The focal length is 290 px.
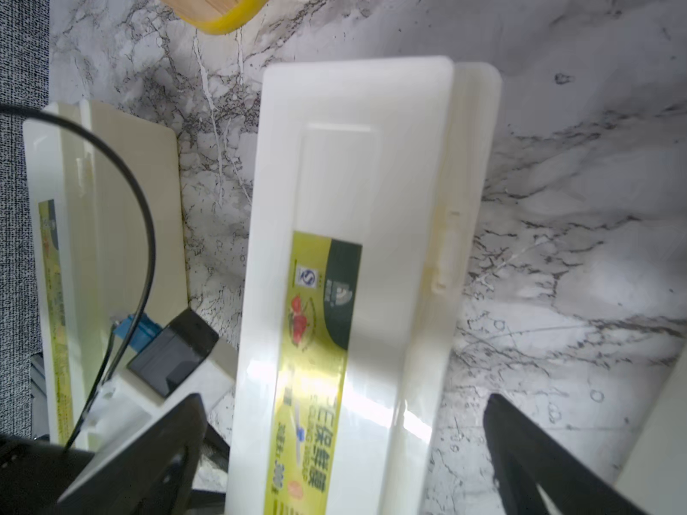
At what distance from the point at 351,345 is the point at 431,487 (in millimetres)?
148

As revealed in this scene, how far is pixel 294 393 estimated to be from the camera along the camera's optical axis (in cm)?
12.2

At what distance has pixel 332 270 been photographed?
10.9 centimetres

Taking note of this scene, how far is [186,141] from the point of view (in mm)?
293

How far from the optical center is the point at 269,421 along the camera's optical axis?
128mm

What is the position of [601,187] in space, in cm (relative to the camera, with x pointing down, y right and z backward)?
(-3.3, 12.8, -14.1)

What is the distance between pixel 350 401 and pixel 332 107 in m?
0.103

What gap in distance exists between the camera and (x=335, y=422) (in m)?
0.115

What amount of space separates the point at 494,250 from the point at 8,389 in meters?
0.792

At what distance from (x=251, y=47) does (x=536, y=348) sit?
296 mm

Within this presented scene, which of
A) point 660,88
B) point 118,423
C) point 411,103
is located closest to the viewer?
point 411,103

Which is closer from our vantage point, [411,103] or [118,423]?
[411,103]

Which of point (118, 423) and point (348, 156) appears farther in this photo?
point (118, 423)

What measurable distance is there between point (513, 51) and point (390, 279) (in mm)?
147

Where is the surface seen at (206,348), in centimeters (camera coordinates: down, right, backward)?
(4.6, -7.5, -15.9)

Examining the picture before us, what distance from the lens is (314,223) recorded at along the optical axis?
11.0 cm

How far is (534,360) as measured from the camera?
0.159 metres

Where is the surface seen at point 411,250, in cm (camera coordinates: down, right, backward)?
(-0.2, 2.3, -9.7)

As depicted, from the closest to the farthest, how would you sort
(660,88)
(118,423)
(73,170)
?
(660,88), (118,423), (73,170)

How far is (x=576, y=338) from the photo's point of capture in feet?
0.491

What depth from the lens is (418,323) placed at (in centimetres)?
10.7

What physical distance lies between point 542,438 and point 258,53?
29.2 cm

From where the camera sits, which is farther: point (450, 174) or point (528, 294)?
point (528, 294)
